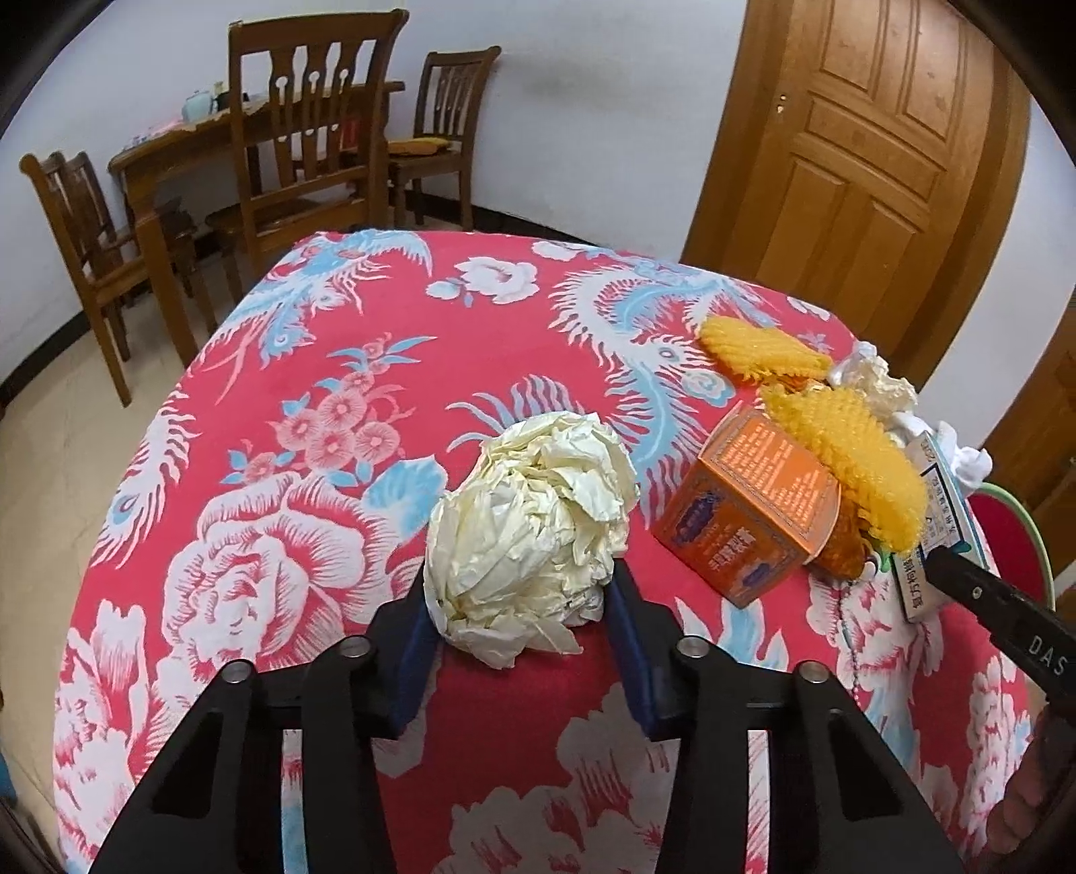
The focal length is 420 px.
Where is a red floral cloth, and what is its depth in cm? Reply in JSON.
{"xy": [278, 493], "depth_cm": 13.9}
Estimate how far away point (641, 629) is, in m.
0.09
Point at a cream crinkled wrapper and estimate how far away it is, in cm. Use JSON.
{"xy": [524, 544], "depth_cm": 9.1}
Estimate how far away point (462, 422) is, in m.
0.18
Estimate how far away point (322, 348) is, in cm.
19.9
